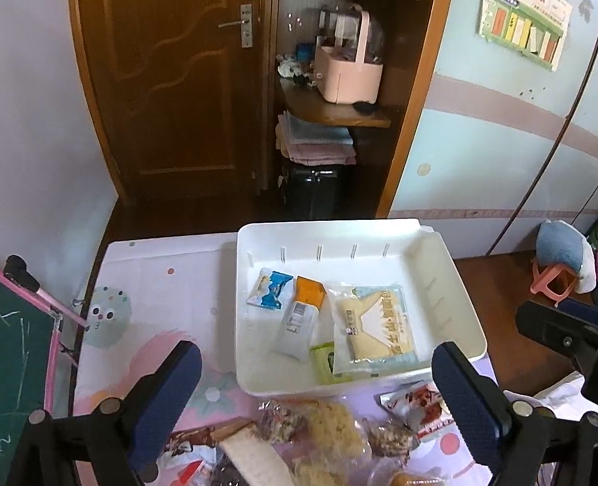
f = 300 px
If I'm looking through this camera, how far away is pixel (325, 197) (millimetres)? 1263mm.
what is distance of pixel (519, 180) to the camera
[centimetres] 100.6cm.
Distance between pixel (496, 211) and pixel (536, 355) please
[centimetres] 76.8cm.
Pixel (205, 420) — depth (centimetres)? 32.5cm.
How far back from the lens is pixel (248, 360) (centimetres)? 37.4cm.
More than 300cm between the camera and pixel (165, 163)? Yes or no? No.
